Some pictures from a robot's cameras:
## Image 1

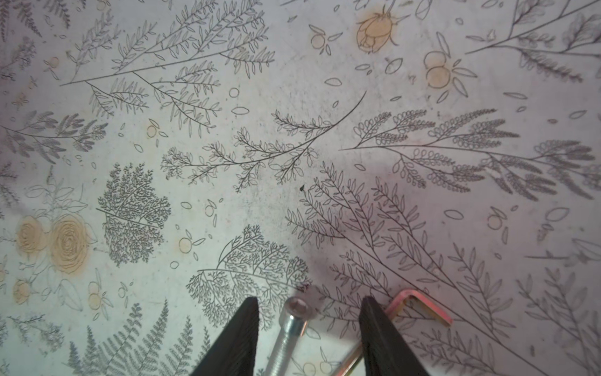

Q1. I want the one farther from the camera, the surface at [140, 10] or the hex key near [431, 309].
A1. surface at [140, 10]

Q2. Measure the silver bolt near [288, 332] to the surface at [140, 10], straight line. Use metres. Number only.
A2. 0.210

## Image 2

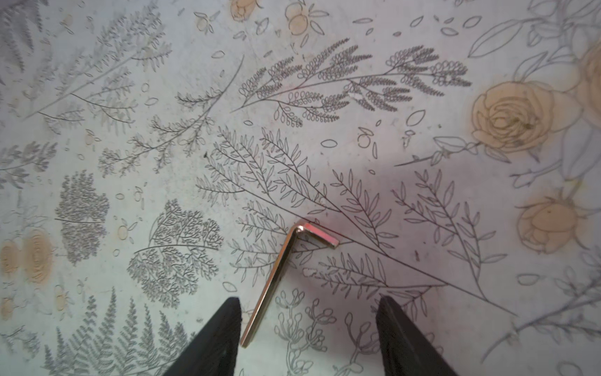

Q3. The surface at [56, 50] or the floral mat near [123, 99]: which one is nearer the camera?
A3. floral mat near [123, 99]

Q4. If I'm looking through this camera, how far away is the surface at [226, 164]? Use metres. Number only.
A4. 0.134

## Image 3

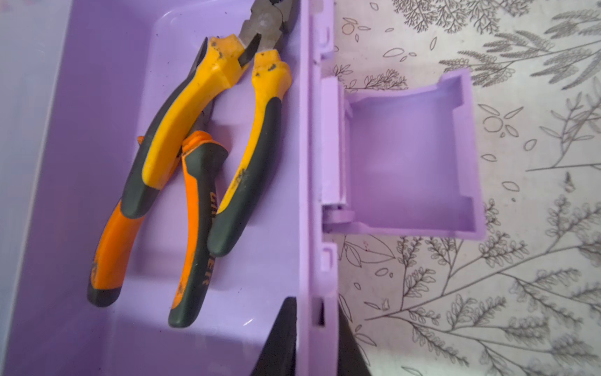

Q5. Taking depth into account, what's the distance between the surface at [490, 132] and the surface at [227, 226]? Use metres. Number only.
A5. 0.137

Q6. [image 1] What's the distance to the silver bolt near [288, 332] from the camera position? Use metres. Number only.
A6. 0.117

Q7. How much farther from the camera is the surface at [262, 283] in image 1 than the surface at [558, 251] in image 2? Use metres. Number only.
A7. 0.052

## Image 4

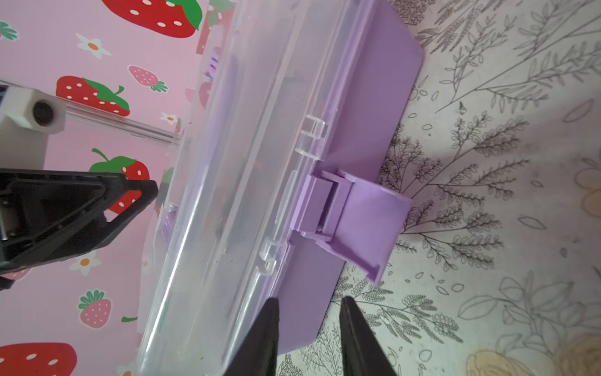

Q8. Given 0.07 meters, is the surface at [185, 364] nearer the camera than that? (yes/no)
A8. No

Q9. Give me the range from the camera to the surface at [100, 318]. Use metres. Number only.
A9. 0.685

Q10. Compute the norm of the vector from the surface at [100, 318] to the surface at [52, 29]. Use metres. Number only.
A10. 0.675

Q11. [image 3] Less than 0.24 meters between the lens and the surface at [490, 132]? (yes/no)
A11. Yes

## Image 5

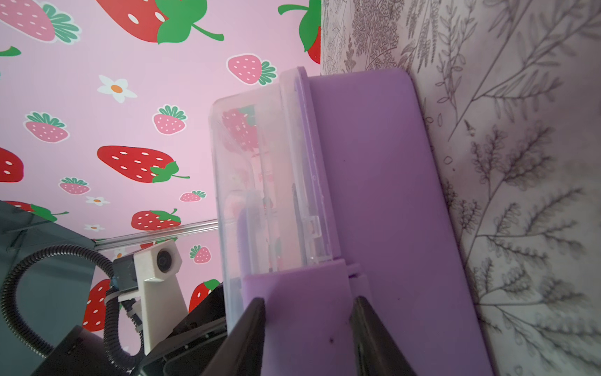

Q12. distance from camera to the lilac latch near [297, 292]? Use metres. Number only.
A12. 0.097

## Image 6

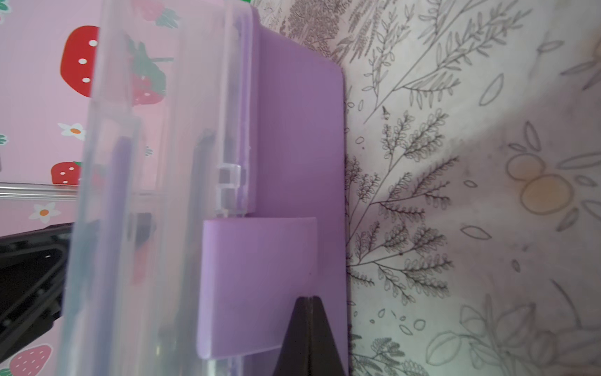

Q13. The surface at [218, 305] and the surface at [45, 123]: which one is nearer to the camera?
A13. surface at [218, 305]

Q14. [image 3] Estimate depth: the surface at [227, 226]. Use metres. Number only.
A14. 0.116

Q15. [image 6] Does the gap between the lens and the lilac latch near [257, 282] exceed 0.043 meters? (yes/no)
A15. Yes

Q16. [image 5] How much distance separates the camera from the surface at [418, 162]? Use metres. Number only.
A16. 0.131

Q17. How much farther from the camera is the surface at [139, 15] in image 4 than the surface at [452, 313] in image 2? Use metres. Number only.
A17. 0.391

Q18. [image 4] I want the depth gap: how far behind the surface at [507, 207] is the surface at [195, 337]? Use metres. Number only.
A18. 0.032

